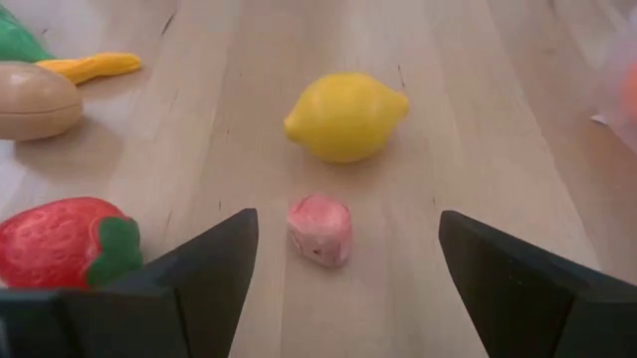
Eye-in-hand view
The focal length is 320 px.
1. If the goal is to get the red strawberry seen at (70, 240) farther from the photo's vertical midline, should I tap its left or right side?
Right
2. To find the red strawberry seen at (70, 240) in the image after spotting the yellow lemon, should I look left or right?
Left
